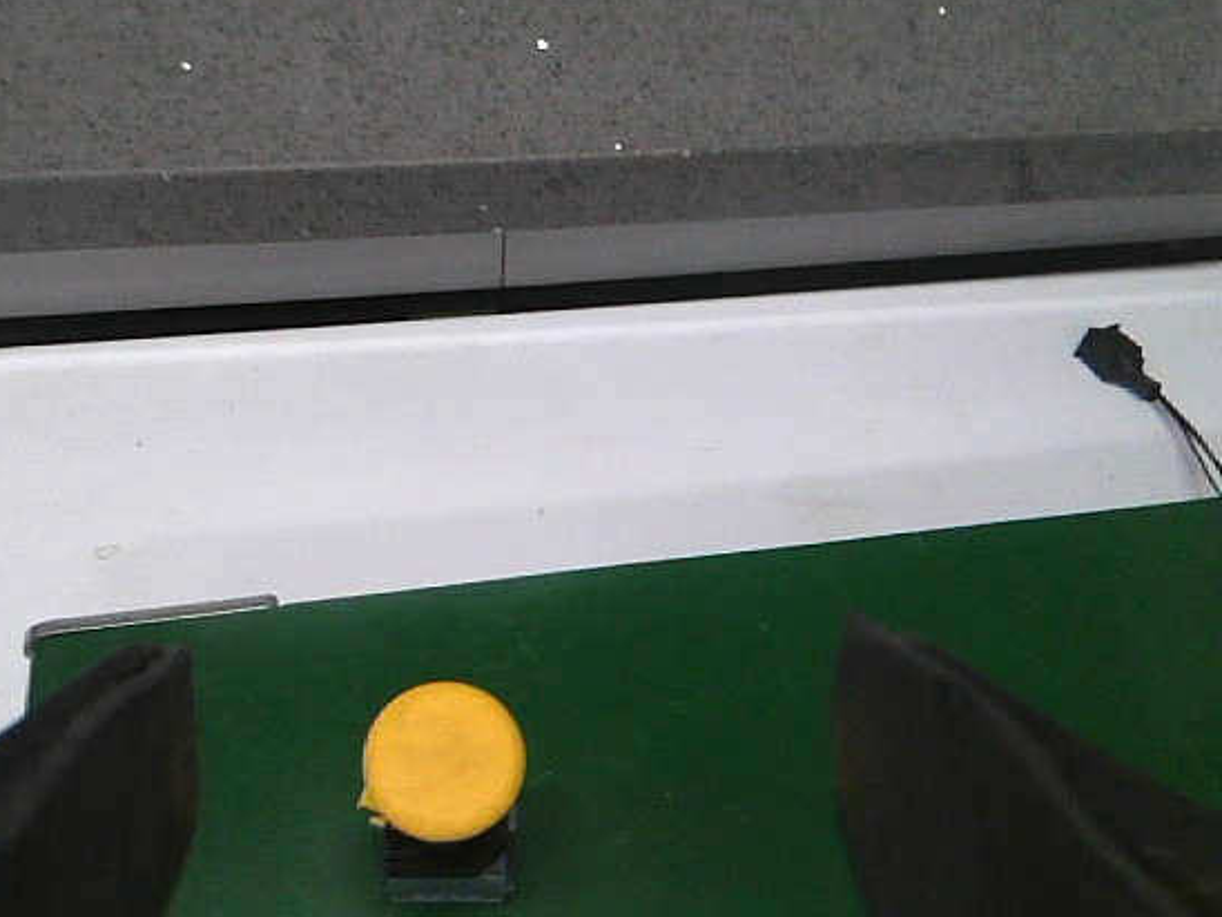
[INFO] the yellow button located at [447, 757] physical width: 38 millimeters
